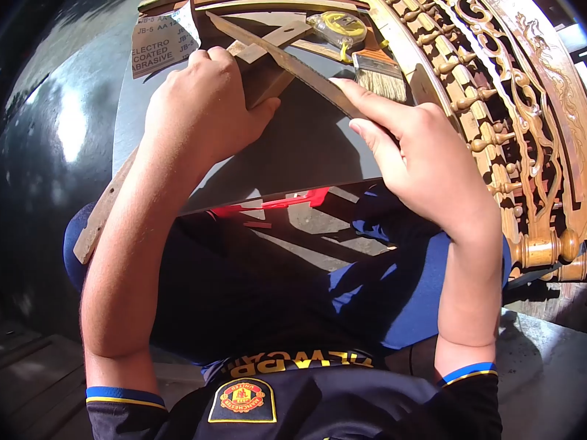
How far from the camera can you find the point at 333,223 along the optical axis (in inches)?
27.78

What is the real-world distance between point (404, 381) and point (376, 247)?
545mm

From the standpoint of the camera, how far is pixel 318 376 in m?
0.205

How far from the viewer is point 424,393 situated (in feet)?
0.551

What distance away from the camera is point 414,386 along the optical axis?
6.97 inches

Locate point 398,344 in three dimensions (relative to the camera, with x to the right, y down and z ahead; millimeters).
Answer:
(193, 229, 337)

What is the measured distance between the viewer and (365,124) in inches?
6.51

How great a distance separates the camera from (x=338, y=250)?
0.697 metres

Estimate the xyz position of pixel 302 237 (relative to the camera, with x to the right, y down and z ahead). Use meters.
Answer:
(0.028, 0.053, 0.695)

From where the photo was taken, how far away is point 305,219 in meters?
0.695

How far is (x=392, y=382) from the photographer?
185 millimetres

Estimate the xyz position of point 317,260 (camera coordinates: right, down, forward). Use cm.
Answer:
(7.6, 12.6, 69.5)

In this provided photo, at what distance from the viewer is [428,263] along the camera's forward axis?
1.001 feet
